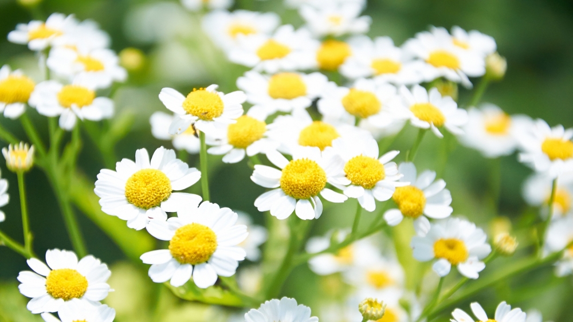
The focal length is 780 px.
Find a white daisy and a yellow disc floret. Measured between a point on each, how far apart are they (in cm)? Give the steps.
White daisy: pixel (146, 188), depth ≈ 14.4 cm
Yellow disc floret: pixel (193, 244), depth ≈ 13.8 cm
Gap in the image plane ≈ 1.4 cm
Depth gap = 14.4 - 13.8 = 0.6 cm
Straight-line distance = √(gap in the image plane² + depth gap²) = √(1.4² + 0.6²) = 1.5 cm
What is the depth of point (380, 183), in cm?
15.0
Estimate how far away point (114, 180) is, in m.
0.147
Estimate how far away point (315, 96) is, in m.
0.176
